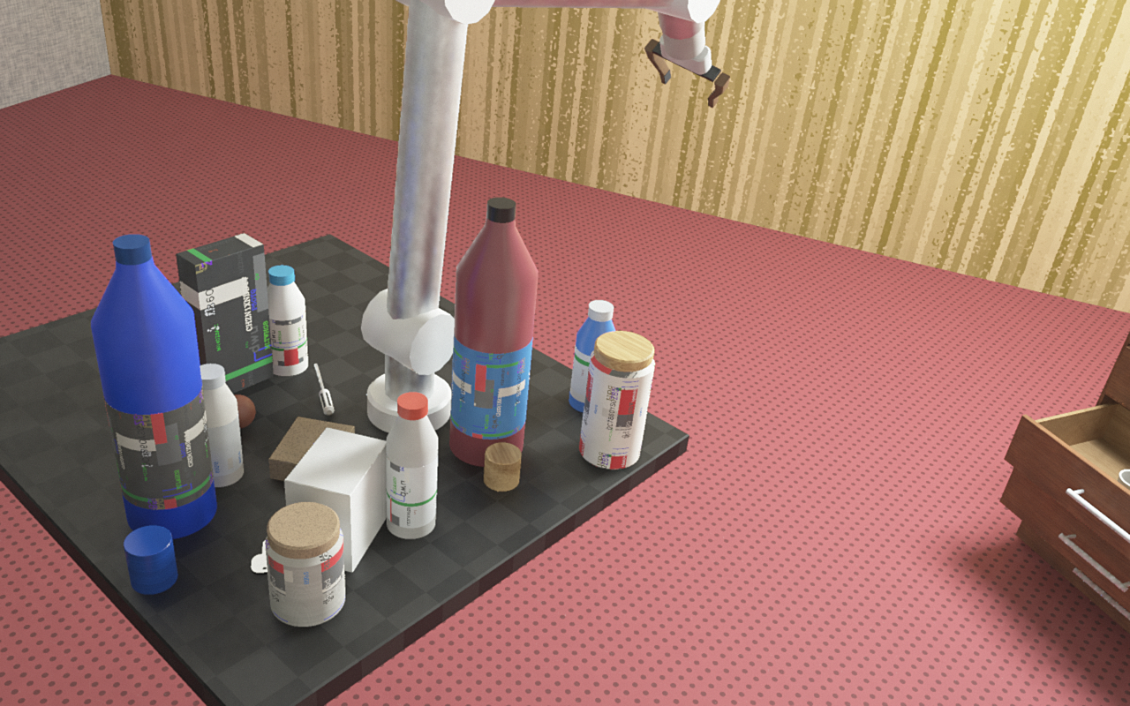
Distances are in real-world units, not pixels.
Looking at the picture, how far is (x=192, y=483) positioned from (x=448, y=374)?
1.308ft

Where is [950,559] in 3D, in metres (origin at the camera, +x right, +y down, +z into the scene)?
(0.888, 0.477, 2.259)

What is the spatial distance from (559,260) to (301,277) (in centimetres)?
195.4

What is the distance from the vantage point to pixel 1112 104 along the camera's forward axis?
3.173m

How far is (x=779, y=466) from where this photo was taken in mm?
2502

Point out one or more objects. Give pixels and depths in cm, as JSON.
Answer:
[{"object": "box", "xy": [229, 307], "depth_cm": 115.3}, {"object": "cylinder", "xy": [150, 559], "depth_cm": 90.5}]

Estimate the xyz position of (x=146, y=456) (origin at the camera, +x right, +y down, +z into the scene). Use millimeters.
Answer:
(-399, 99, 932)

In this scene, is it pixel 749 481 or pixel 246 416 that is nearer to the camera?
pixel 246 416

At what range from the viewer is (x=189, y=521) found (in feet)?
3.248

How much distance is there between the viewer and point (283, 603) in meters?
0.891

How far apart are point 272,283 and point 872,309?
8.259ft

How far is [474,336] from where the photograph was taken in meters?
1.048

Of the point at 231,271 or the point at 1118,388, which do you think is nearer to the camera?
the point at 231,271

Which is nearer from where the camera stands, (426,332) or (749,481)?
(426,332)

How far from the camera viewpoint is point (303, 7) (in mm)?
4083

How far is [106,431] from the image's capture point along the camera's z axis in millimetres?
1126

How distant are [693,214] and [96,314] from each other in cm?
314.9

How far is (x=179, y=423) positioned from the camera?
0.929m
